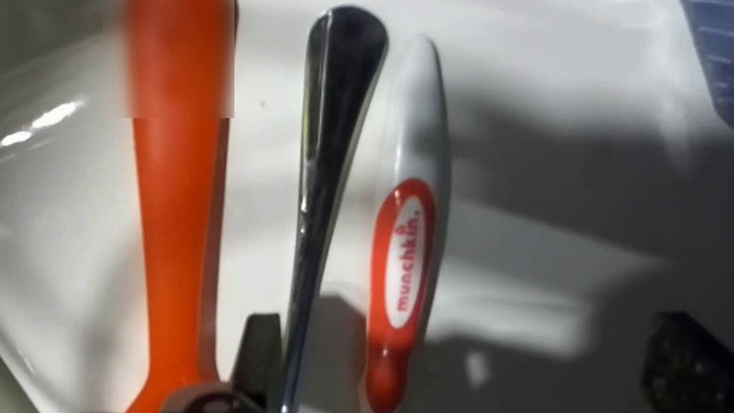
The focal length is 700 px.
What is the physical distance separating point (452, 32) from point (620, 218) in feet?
0.241

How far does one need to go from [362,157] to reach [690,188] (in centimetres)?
9.6

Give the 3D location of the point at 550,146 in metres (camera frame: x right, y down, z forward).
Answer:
(0.050, -0.016, 0.197)

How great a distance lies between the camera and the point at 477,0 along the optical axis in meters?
0.184

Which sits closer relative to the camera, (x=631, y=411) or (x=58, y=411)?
(x=58, y=411)

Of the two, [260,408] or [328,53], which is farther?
[328,53]

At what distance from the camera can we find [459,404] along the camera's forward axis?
8.51 inches

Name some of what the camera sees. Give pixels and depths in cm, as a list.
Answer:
- metal spoon (339, 85): 18.0 cm
- orange spoon (172, 190): 17.6 cm

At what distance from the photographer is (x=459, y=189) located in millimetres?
196

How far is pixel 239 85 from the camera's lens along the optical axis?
0.586 ft

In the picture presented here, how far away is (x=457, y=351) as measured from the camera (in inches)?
8.29

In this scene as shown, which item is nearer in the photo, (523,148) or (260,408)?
(260,408)

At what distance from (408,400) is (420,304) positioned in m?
0.043

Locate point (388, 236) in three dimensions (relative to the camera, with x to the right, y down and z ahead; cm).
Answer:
(0.5, 0.8, 18.0)

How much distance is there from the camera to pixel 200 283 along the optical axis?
0.608 feet

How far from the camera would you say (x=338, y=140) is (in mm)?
184

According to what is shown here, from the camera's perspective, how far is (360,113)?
0.184 m
